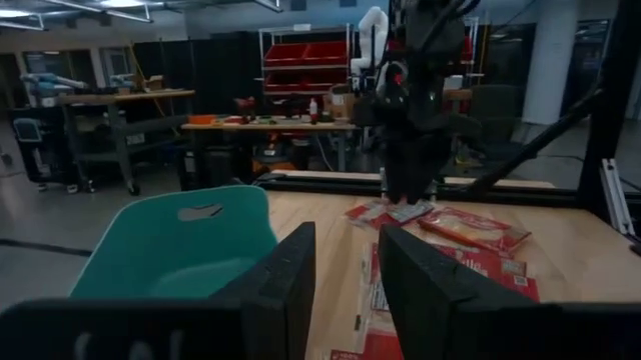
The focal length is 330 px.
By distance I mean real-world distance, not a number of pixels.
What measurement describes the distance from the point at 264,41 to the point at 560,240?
436.3cm

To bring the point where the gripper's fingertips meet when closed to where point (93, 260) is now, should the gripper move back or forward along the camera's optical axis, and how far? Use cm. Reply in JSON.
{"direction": "forward", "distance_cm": 18.9}

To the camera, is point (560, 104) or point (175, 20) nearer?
point (560, 104)

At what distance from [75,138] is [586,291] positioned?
14.582ft

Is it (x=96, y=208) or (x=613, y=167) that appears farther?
(x=96, y=208)

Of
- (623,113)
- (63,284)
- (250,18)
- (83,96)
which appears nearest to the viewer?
(623,113)

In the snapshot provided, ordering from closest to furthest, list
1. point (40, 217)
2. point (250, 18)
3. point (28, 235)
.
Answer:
point (28, 235) < point (40, 217) < point (250, 18)

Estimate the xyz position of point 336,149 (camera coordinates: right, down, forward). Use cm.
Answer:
(14.4, -35.9, 348.8)

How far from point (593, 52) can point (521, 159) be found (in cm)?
436.8

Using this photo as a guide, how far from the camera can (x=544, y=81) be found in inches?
152.99

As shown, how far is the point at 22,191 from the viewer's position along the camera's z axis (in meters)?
3.819

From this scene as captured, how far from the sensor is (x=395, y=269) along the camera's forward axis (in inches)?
3.47

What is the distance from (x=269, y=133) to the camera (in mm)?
3358

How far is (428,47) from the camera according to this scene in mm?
339

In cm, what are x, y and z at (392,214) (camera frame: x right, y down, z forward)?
(13.8, 6.3, 64.4)

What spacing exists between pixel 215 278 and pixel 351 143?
9.930 ft

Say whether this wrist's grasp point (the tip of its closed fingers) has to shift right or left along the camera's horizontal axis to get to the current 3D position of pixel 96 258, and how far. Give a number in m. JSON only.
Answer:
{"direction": "left", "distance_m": 0.223}

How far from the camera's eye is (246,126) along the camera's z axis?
323.5cm

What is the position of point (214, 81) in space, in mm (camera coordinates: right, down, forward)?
(-1442, -1360, 4325)

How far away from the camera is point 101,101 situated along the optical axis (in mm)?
3433

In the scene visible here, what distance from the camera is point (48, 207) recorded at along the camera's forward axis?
3.311 metres

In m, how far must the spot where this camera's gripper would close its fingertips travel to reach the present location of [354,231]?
0.500

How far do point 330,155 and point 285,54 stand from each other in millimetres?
1333

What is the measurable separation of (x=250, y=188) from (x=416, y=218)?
1.098ft

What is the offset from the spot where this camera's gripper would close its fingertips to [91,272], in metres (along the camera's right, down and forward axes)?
(-0.221, 0.063, 0.183)

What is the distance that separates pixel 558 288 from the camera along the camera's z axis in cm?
42.2
